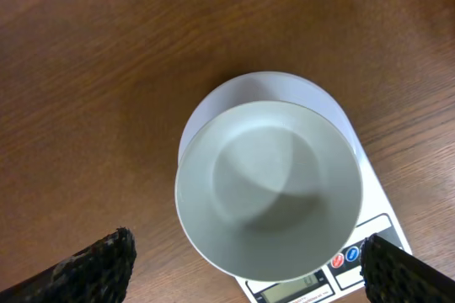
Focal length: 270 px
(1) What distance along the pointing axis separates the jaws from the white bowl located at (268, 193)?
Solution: roughly 4.4 in
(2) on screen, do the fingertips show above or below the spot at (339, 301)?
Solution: above
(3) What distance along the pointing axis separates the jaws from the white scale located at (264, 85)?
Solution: roughly 5.6 in
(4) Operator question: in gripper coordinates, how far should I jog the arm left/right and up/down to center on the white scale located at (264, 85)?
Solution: right by 0.4 in and up by 1.0 in
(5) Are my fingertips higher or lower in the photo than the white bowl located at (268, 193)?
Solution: lower
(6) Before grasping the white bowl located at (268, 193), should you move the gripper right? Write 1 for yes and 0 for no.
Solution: 1
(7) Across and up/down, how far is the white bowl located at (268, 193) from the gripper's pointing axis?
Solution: right by 0.5 in and down by 2.1 in
